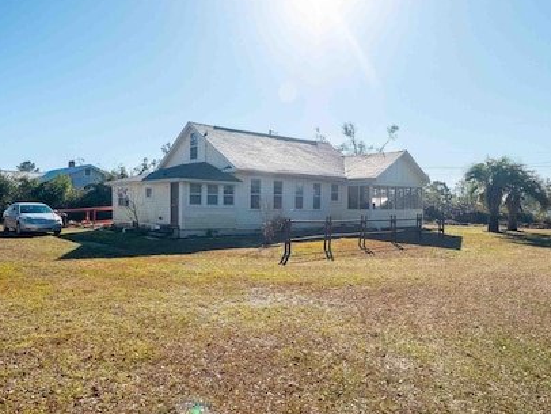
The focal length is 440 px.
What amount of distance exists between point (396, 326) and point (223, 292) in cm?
356

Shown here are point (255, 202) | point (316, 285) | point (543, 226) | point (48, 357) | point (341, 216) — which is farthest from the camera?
point (543, 226)

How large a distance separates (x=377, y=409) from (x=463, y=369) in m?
1.61

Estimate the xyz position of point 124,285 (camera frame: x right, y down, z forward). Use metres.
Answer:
(-3.23, 1.68, 9.18)

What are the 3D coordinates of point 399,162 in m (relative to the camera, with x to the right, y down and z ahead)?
(7.55, -2.73, 27.21)

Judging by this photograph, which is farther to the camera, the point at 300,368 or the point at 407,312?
the point at 407,312

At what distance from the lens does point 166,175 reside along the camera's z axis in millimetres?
20835

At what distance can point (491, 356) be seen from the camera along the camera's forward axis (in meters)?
5.70

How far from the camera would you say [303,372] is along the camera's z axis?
497 cm

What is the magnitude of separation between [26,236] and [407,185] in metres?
21.6

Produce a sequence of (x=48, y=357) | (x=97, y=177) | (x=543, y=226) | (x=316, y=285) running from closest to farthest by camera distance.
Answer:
(x=48, y=357) → (x=316, y=285) → (x=543, y=226) → (x=97, y=177)

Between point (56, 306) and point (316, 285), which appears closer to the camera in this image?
point (56, 306)

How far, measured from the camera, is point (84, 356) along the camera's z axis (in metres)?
5.11

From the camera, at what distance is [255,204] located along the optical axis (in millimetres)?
22773

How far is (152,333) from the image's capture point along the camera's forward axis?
19.9 ft

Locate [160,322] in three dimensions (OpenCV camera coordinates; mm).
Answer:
(-1750, 1756, 6589)

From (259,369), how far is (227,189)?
1696 centimetres

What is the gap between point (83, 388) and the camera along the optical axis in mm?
4286

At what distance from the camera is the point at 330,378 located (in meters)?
4.86

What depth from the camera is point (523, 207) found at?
31.2 metres

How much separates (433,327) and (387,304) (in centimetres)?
145

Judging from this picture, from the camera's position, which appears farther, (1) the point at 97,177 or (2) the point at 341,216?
(1) the point at 97,177

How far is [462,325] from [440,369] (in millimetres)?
2126
